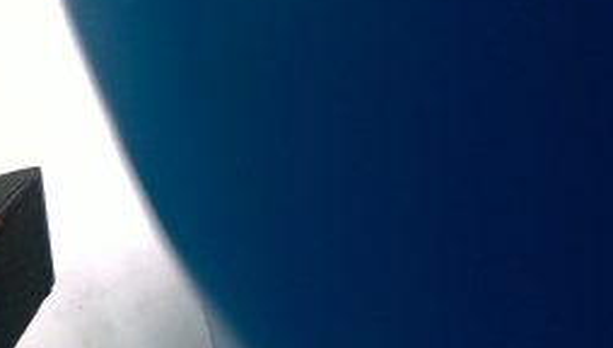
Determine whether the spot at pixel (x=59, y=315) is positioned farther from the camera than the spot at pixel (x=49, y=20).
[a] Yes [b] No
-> [b] No
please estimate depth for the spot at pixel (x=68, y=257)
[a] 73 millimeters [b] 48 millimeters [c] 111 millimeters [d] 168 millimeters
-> [d] 168 millimeters
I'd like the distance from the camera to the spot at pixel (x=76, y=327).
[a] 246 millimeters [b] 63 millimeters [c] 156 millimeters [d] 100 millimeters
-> [c] 156 millimeters
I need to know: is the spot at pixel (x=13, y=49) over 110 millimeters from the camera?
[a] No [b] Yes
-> [b] Yes
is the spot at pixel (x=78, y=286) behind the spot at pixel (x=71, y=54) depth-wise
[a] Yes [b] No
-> [b] No
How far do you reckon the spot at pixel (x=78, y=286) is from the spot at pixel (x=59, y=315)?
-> 10 millimeters
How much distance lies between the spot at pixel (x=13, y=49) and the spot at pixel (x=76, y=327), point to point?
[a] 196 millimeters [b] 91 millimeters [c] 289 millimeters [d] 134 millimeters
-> [d] 134 millimeters
